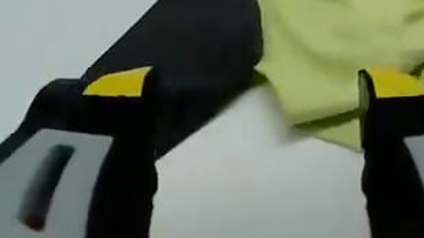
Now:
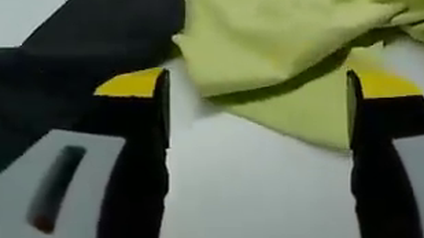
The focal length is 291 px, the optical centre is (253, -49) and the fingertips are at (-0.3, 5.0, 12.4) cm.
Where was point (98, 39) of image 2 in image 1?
[173, 68]
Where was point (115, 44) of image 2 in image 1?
[194, 73]
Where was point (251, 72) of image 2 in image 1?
[336, 97]
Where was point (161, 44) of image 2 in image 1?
[242, 72]
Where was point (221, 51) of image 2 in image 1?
[305, 78]
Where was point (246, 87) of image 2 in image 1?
[333, 112]
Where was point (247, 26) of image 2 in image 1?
[327, 51]
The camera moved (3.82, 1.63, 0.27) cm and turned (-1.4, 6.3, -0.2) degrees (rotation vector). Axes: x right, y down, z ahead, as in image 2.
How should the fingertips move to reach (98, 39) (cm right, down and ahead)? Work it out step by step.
In image 1: (173, 68)
Lens distortion: too large to triangulate
Estimated depth ≈ 20.1 cm
Right of the camera ≈ -12.4 cm
Down from the camera ≈ 7.0 cm
From the fingertips = (right, down, depth) - fingertips = (-12.4, 7.0, 20.1) - (-0.3, 5.0, 12.4) = (-12.1, 2.0, 7.7) cm
Would the fingertips close on that exact spot? no
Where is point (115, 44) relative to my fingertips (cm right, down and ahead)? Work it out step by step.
In image 1: (194, 73)
Lens distortion: too large to triangulate
Estimated depth ≈ 19.8 cm
Right of the camera ≈ -10.6 cm
Down from the camera ≈ 7.1 cm
From the fingertips = (right, down, depth) - fingertips = (-10.6, 7.1, 19.8) - (-0.3, 5.0, 12.4) = (-10.3, 2.1, 7.4) cm
Would the fingertips close on that exact spot? no
